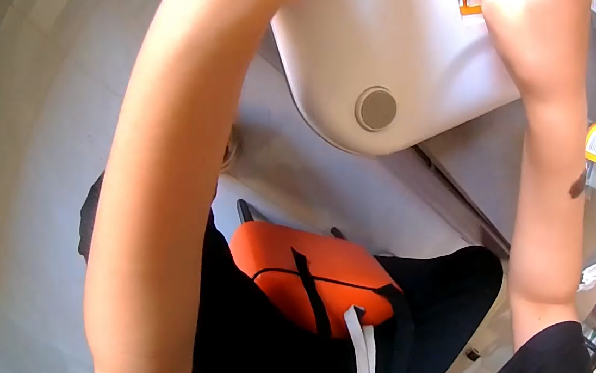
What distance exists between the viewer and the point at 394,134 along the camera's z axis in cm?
17.6

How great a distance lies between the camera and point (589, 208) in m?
0.320

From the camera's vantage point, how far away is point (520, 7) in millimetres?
118

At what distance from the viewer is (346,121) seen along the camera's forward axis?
0.169 meters

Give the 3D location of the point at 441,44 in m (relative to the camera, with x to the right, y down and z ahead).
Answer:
(0.077, -0.082, 0.163)

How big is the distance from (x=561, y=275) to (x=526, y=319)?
54mm

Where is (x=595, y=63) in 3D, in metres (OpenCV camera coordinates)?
(0.324, -0.147, 0.243)

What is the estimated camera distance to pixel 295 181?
70.7 cm

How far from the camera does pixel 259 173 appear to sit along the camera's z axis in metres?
0.676

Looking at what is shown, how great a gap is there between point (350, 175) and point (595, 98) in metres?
0.562

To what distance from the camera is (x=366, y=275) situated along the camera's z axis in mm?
509

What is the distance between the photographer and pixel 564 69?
0.386 ft

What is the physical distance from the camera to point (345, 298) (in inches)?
18.11

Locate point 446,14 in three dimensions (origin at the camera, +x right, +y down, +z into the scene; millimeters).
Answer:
(79, -100, 157)
